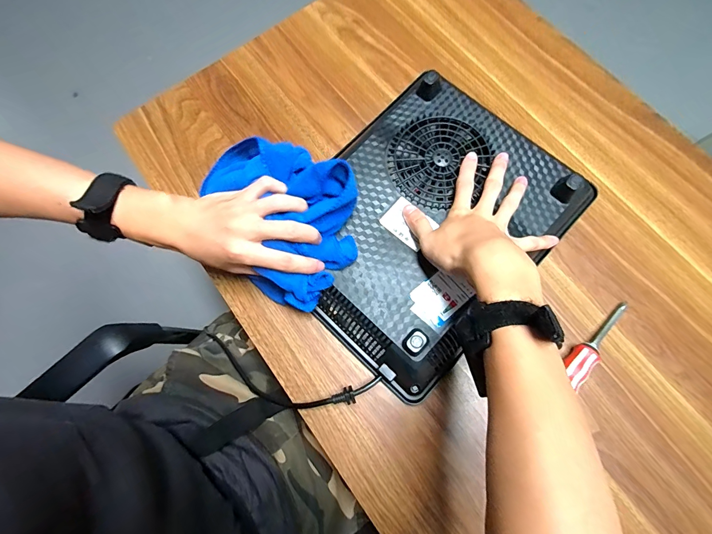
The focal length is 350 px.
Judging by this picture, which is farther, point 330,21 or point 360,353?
point 330,21

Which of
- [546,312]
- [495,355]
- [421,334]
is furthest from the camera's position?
[421,334]

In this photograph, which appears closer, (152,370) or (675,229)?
(675,229)

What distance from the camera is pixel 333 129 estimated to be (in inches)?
18.94

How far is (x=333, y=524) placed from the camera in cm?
51.8

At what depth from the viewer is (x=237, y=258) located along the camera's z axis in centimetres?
33.3

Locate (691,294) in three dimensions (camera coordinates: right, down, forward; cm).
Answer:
(39.5, 3.2, 41.3)

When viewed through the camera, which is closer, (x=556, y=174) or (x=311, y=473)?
(x=556, y=174)

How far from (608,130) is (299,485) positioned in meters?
0.651

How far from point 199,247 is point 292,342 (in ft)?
0.484

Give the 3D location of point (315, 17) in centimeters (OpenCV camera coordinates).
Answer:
(-6.0, -37.0, 52.2)

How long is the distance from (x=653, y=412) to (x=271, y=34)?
2.269ft

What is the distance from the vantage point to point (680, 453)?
369 millimetres

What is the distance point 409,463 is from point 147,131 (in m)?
0.544

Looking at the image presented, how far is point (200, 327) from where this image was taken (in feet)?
2.287

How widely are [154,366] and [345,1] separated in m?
0.660

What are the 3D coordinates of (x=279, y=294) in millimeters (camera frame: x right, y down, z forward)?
(-91, 33, 414)

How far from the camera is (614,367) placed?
391 millimetres

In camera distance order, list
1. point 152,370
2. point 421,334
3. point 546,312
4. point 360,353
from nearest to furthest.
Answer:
1. point 546,312
2. point 421,334
3. point 360,353
4. point 152,370

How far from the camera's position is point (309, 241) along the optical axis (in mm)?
349

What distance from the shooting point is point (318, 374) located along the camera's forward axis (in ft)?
1.311

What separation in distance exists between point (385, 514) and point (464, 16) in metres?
0.654

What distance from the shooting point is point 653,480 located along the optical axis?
36.1 centimetres
